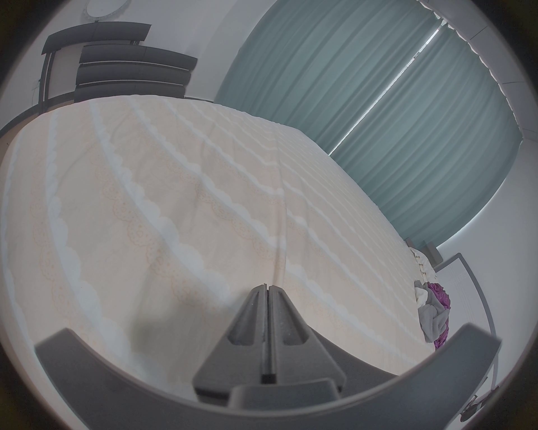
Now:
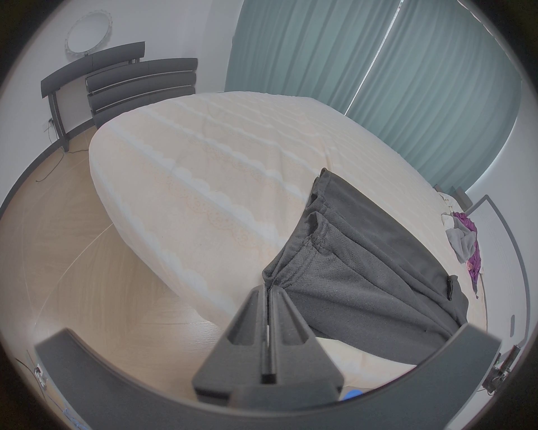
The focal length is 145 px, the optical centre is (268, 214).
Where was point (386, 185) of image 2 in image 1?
[367, 278]
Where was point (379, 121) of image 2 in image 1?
[364, 166]
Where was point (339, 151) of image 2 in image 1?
[310, 223]
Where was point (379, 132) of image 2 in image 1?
[362, 178]
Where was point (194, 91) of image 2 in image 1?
[180, 93]
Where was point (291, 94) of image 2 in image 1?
[280, 121]
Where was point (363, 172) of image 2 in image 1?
[339, 266]
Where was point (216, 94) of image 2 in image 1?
[163, 100]
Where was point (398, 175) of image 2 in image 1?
[380, 246]
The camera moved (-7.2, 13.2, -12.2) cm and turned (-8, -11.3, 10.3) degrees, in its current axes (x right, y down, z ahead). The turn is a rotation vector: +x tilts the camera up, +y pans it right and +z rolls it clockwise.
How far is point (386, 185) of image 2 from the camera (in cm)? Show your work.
Same point in image 1: (367, 278)
Lens distortion: too large to triangulate
Depth: about 32.3 cm
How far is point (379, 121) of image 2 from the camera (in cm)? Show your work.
Same point in image 1: (364, 166)
Lens distortion: too large to triangulate
Depth: about 106.2 cm
